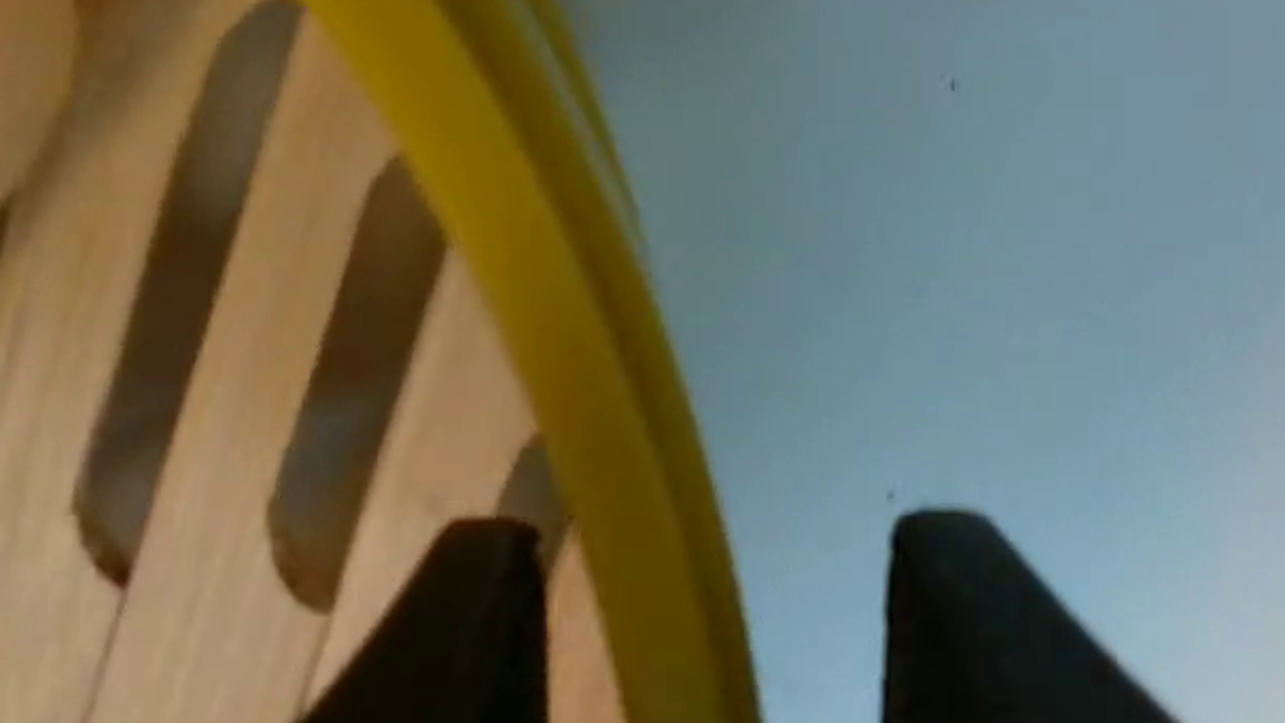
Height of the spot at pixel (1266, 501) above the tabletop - 0.0 centimetres
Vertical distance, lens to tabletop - 14.4 centimetres
